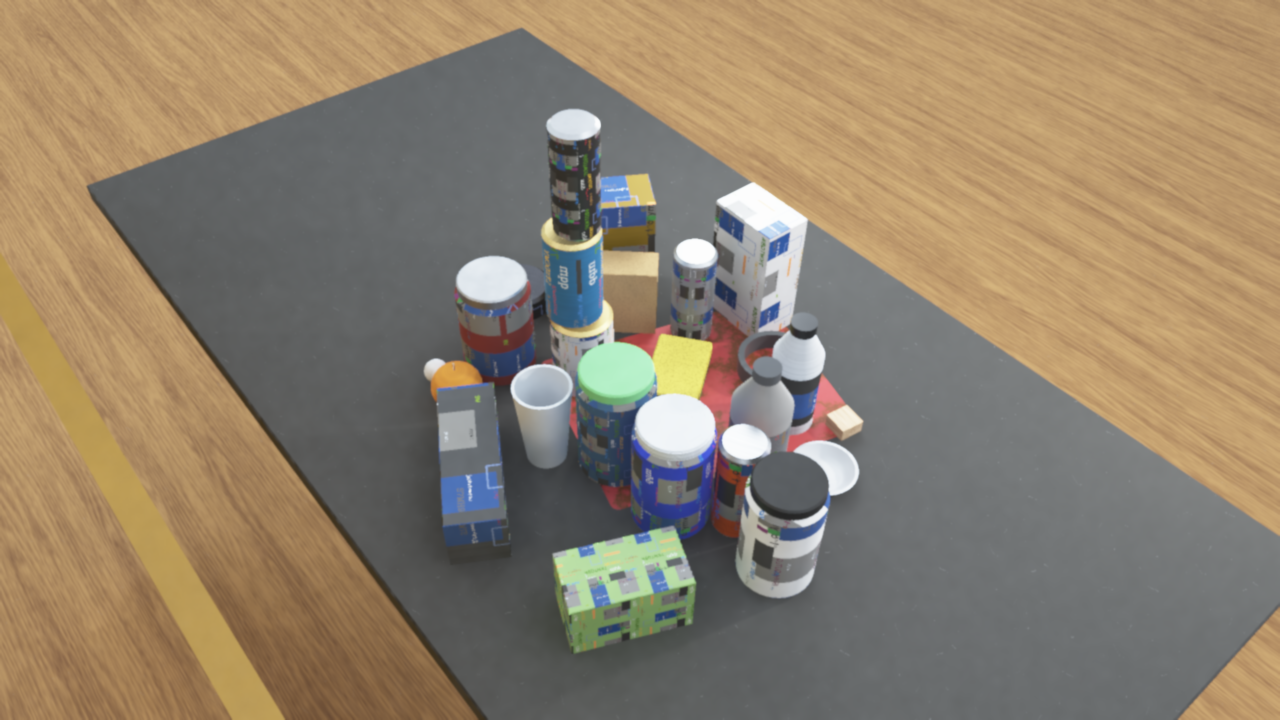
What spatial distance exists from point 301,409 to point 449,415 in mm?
217

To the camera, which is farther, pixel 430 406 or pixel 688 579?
pixel 430 406

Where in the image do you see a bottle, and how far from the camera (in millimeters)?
[801,367], 1157 millimeters

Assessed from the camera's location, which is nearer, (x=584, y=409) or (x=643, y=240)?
(x=584, y=409)

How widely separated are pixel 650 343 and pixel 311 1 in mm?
3014

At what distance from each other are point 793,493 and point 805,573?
0.371 ft

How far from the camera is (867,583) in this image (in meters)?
1.09

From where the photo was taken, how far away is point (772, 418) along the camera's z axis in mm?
1079

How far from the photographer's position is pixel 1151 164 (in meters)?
3.14

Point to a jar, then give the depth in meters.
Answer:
(611, 409), 1.082 meters

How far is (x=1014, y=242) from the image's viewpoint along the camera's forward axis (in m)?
2.87

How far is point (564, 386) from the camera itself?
1.16 m

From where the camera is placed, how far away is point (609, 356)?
1111 mm

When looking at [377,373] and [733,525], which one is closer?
[733,525]

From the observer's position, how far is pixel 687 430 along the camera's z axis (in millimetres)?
1043

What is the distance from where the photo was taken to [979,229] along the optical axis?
9.531 feet

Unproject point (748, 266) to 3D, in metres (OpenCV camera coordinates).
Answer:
(0.133, -0.114, 1.282)

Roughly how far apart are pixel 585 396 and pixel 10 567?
1611mm

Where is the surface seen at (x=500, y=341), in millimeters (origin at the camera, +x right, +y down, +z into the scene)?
(-163, -22, 1226)
